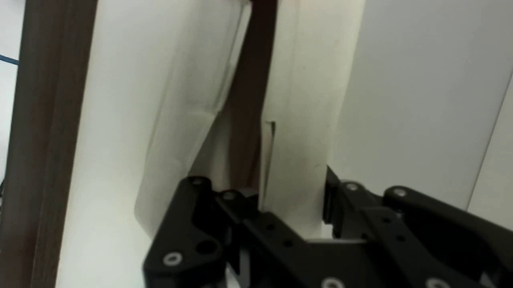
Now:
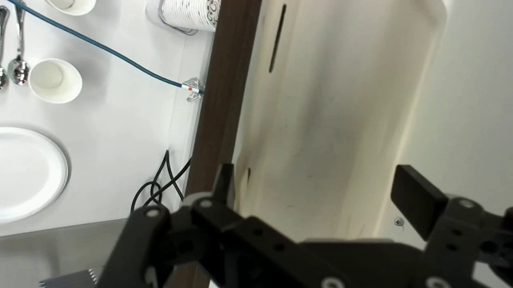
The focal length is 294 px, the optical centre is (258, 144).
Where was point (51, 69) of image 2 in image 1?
out of view
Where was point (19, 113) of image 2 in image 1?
out of view
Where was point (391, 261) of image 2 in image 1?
on the gripper
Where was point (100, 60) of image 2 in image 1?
out of view
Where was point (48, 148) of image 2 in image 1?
out of view
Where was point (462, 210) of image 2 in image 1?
on the gripper
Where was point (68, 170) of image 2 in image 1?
out of view
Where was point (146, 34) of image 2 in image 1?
out of view
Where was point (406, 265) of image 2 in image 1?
on the gripper
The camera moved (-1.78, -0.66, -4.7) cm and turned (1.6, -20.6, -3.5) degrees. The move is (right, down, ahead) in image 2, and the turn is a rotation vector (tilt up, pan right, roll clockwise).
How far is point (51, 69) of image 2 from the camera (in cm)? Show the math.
In image 1: out of view, so can't triangulate
Depth ~ 58.9 cm
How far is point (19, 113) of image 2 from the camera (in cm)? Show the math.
In image 1: out of view, so can't triangulate
Depth ~ 64.6 cm
